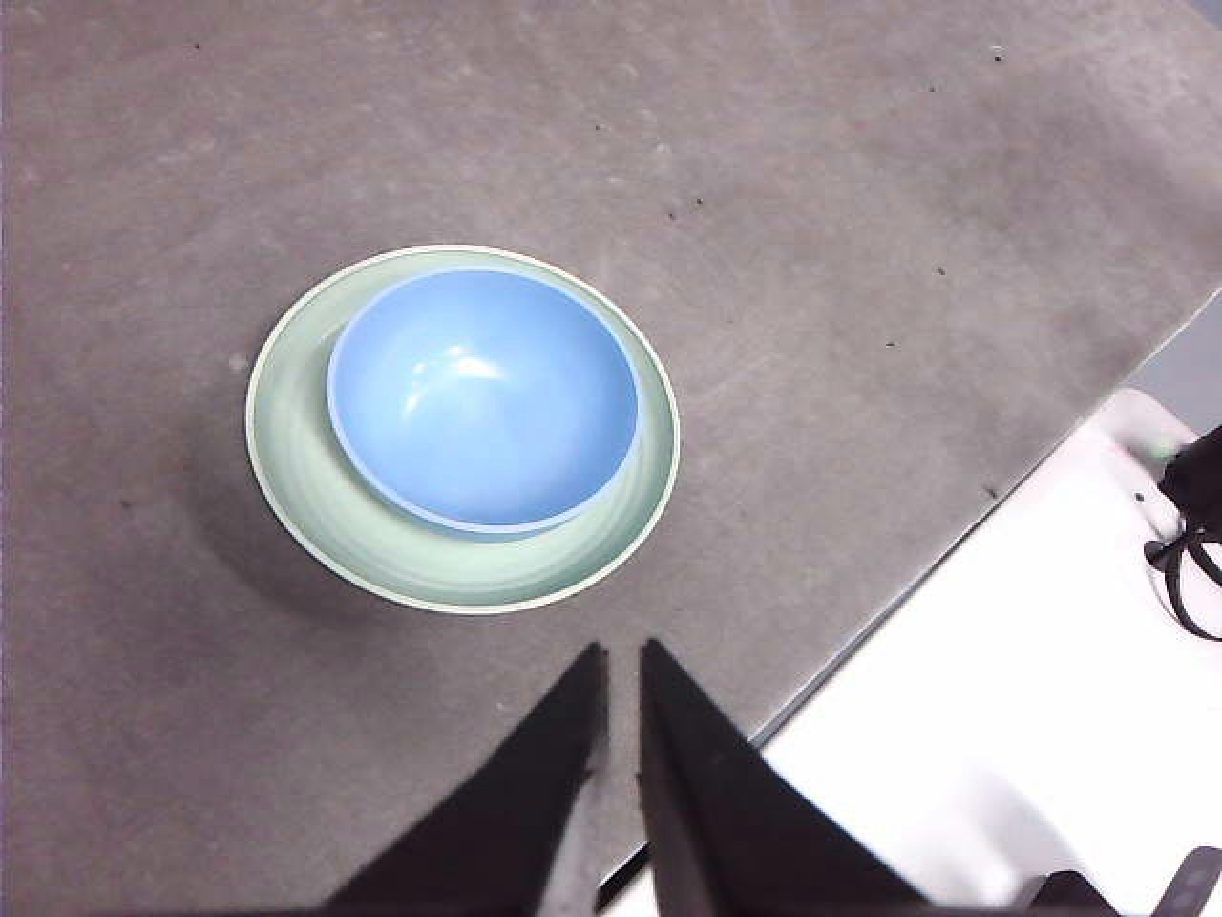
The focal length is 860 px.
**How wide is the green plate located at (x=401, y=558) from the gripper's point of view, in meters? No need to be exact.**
Something like 0.20 meters.

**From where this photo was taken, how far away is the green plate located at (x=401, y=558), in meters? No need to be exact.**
About 0.38 meters from the camera.

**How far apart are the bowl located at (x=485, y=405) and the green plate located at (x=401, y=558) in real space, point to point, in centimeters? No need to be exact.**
About 9 centimeters apart.

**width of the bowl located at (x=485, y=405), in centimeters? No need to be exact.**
That'd be about 14 centimeters.

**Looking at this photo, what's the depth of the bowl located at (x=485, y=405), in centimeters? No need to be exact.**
43 centimeters from the camera.

